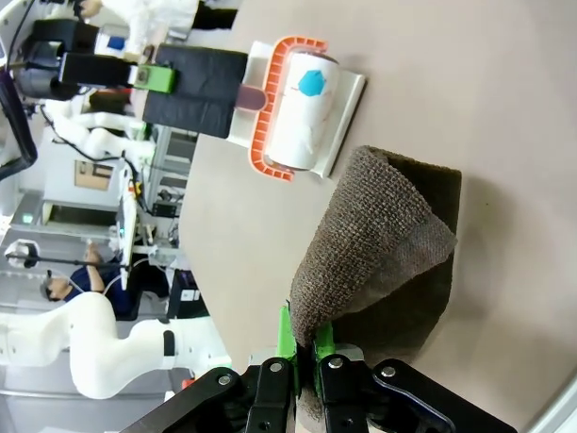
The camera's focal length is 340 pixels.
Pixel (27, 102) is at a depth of 30.0cm.
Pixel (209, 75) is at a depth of 30.5cm.
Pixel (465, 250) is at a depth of 21.1cm.
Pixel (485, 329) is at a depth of 18.9cm.
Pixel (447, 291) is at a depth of 20.7cm.
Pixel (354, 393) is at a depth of 8.6cm.
